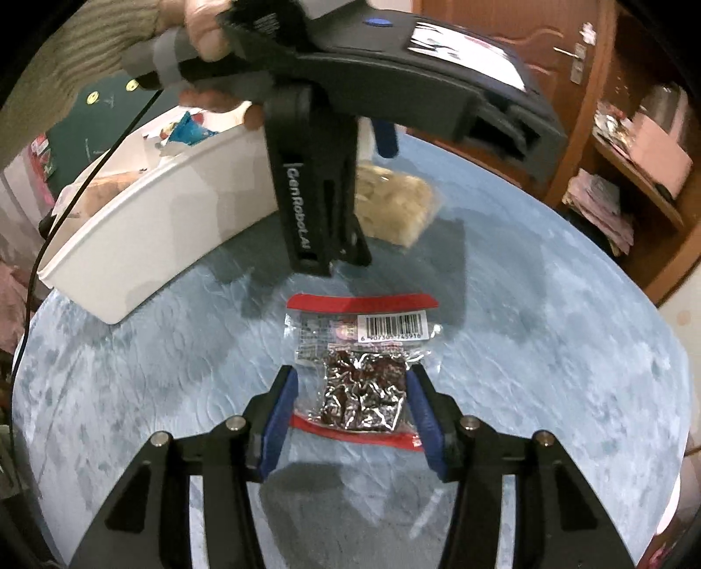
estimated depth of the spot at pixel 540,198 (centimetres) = 96.2
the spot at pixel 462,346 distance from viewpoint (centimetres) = 14.8
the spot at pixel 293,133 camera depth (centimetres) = 8.3
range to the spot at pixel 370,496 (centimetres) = 10.6
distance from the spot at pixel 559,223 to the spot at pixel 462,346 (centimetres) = 19.2
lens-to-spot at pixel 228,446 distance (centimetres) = 6.7
